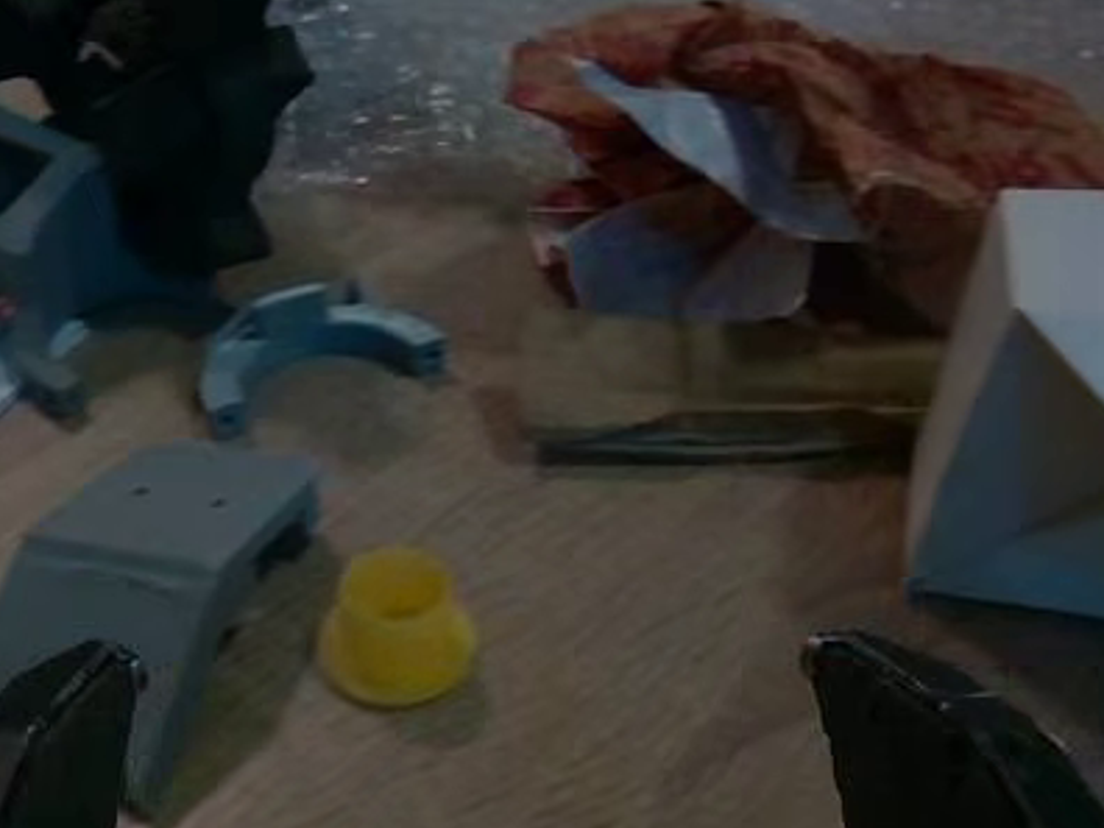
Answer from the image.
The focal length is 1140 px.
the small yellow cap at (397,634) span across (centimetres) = 3
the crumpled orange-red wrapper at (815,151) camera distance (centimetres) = 26
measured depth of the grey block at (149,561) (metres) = 0.21
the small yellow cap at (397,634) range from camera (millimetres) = 208
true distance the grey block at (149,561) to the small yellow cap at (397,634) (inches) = 2
